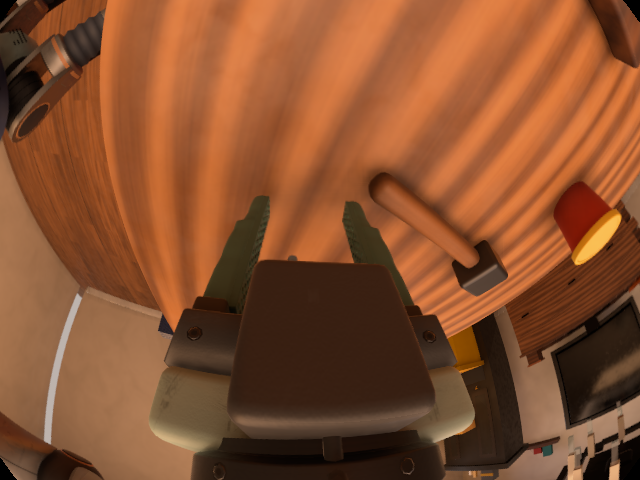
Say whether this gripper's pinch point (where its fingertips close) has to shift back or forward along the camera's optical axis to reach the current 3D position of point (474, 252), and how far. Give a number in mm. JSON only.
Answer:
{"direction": "forward", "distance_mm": 45}

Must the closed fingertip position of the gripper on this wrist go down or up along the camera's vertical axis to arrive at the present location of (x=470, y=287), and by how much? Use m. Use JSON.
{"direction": "down", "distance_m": 0.078}

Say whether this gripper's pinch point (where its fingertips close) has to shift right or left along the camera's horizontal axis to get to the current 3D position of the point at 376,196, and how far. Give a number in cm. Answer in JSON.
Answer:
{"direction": "right", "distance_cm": 4.8}

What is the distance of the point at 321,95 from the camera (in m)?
0.120

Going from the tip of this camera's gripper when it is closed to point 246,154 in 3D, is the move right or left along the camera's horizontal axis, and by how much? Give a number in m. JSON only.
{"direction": "left", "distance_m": 0.041}

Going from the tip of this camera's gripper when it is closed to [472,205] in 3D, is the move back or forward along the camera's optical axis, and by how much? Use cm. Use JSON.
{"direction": "forward", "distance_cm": 2.0}

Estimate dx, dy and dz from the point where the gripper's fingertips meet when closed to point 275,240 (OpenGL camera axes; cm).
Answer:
(-3.2, -2.3, -4.8)

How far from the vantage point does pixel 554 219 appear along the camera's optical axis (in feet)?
0.642

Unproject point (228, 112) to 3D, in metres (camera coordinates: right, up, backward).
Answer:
(-0.057, 0.080, -0.123)

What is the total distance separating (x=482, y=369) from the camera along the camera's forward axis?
192.4 centimetres

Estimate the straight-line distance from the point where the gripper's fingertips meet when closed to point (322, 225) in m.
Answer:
0.039

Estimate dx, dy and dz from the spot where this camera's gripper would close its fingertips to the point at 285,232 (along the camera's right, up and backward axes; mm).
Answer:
(-22, -16, -41)

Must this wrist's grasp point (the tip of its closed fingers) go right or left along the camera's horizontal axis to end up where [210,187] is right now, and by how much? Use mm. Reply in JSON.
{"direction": "left", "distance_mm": 76}

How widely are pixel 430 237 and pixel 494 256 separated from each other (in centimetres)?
9.9

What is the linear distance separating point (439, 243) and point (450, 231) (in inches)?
0.59

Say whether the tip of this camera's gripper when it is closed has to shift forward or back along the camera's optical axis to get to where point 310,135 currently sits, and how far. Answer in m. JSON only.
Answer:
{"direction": "back", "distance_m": 0.027}

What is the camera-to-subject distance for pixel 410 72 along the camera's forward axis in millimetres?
106

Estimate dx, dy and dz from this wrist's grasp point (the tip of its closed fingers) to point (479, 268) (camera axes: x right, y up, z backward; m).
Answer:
(0.185, -0.054, -0.048)

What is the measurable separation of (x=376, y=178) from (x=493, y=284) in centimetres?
21.2

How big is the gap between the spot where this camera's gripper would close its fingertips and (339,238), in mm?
60
